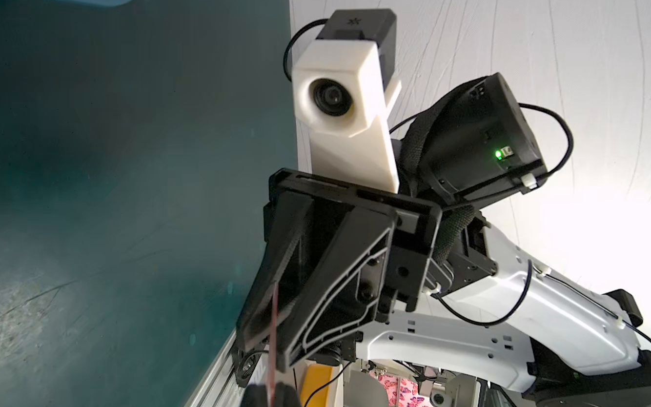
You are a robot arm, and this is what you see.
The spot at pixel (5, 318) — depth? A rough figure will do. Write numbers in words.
one hundred forty-one millimetres
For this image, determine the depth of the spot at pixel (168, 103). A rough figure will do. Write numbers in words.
two hundred sixty-five millimetres
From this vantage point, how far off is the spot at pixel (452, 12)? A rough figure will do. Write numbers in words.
five hundred eighty millimetres
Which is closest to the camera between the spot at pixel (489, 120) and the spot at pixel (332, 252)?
the spot at pixel (332, 252)
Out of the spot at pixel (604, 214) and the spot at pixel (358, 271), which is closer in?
the spot at pixel (358, 271)
